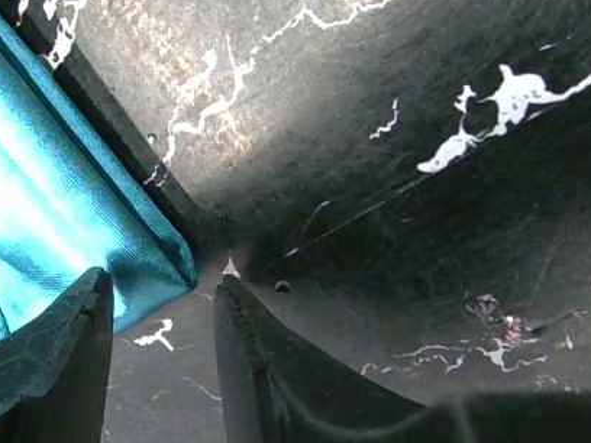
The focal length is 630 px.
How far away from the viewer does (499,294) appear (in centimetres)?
13.6

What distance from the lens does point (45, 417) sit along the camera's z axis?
6.8 cm

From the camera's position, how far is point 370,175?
13.4cm

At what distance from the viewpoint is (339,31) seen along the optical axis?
0.407 ft

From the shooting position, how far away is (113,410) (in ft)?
0.629

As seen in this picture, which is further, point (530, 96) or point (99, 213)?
point (99, 213)

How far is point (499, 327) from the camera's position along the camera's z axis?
13.9cm

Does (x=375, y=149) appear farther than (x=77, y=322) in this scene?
Yes

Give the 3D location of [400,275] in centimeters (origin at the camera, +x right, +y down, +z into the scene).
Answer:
(2.2, 1.2, 14.1)

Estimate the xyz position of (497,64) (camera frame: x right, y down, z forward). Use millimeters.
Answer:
(35, -28, 119)

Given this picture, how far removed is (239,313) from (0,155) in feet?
0.274

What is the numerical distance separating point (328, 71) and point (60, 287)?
0.093 m

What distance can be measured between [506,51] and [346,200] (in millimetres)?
42

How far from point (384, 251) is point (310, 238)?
1.6cm

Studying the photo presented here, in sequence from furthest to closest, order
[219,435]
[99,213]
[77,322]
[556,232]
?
[219,435] > [99,213] > [556,232] > [77,322]

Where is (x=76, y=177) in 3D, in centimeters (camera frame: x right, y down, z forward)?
(-5.4, -1.1, 14.7)

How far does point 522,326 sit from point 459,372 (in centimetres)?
1.8

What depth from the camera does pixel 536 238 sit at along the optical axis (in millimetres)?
129

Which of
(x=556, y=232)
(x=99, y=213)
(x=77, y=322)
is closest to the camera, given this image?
(x=77, y=322)

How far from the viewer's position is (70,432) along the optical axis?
84 millimetres

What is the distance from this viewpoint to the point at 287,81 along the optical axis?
131 mm

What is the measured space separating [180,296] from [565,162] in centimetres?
9.3
